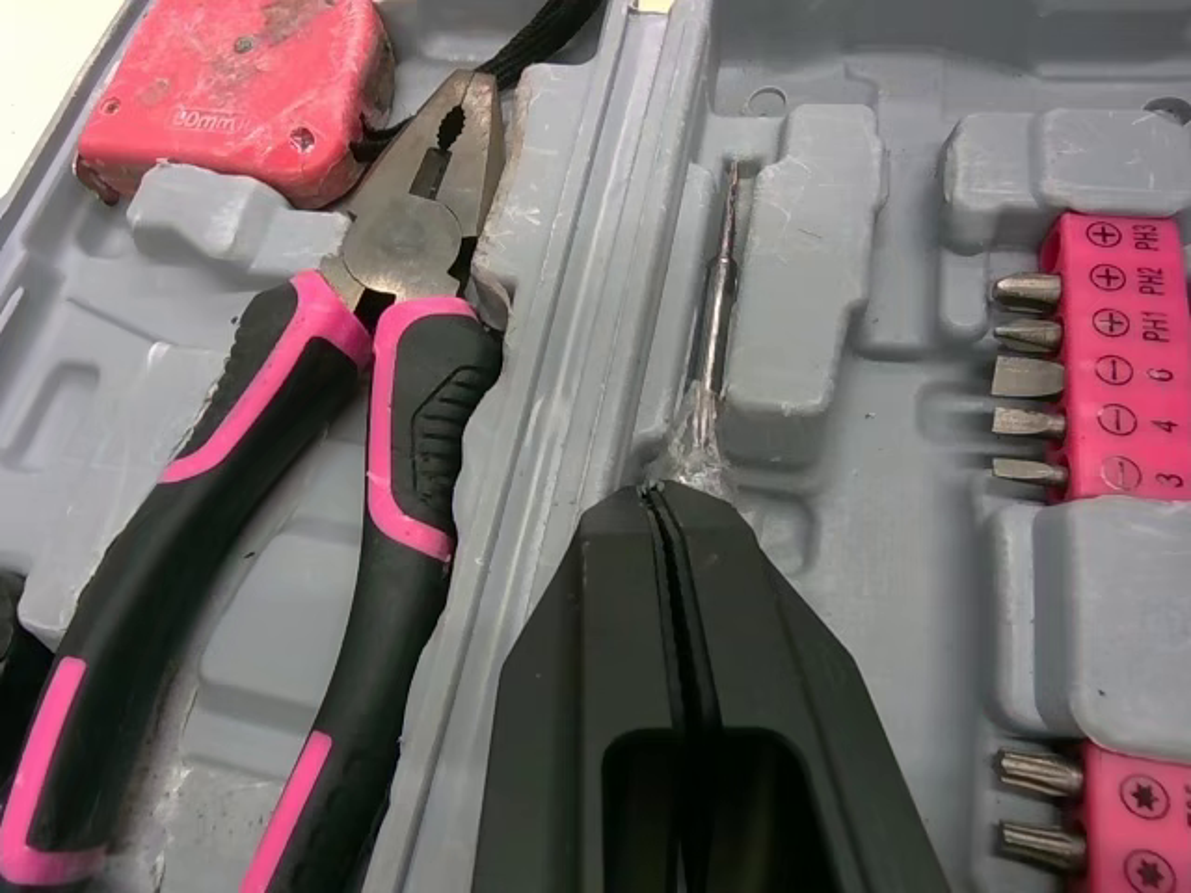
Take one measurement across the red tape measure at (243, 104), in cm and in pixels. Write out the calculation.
True span ≈ 6.2 cm
Edge pixels: (95, 104), (389, 104)
Span in the image = 389 − 95 = 294 px
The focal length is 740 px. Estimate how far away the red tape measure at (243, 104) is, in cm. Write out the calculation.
Distance from the camera = focal length × true span / span in the image = 740 × 6.2 / 294 = 15.6 cm
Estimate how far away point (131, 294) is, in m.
0.15
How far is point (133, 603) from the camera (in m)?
0.11
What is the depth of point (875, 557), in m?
0.10
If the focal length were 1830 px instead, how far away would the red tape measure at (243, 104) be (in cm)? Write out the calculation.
Distance from the camera = focal length × true span / span in the image = 1830 × 6.2 / 294 = 38.6 cm
